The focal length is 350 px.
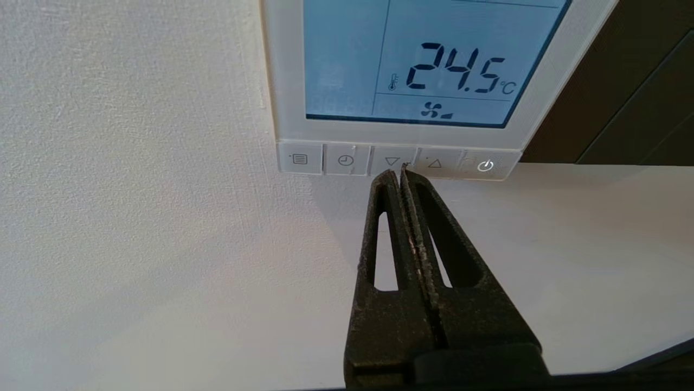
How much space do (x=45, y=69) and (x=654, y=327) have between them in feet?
1.50

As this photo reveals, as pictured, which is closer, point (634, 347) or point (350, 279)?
point (350, 279)

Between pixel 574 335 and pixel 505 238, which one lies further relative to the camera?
pixel 574 335

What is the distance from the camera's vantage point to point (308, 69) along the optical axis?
0.09 meters

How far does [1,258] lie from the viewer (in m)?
0.18

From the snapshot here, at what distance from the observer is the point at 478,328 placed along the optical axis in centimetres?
7.1

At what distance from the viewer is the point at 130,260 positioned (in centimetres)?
18.7

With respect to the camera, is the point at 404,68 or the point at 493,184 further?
the point at 493,184

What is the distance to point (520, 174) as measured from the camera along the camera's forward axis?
0.513 feet

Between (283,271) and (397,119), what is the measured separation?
132 millimetres

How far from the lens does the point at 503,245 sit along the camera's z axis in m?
0.20

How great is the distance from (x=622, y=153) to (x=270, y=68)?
133 millimetres

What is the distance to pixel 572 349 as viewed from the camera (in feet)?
1.12

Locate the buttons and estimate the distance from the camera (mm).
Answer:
[398,161], 118 mm

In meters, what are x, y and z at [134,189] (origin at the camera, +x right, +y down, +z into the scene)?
(-0.093, -0.005, 0.149)

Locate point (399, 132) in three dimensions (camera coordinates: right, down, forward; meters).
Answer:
(0.016, -0.021, 0.108)

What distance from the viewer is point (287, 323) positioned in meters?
0.26

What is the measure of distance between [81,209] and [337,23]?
0.15m
